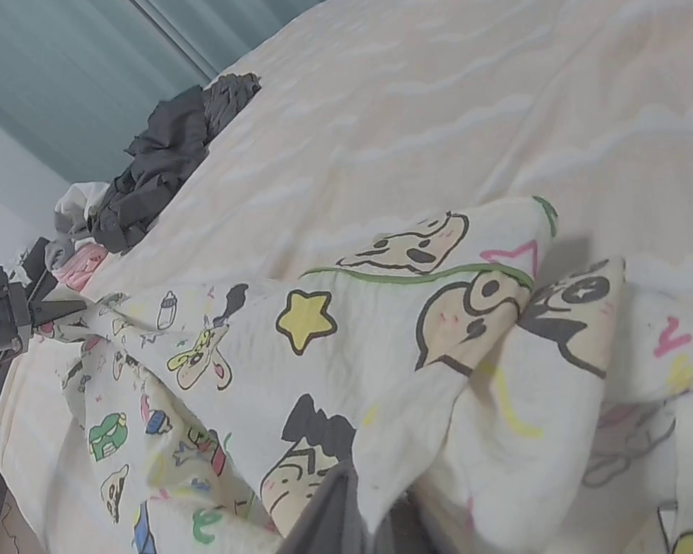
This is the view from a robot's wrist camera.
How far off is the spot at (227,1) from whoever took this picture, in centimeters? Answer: about 125.8 centimeters
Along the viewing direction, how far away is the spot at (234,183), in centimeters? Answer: about 42.4 centimeters
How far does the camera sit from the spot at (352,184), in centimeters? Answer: about 26.5 centimeters
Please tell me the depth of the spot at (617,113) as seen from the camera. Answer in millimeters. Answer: about 147 millimeters
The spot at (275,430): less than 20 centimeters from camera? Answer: yes
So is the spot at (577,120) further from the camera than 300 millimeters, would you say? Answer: no
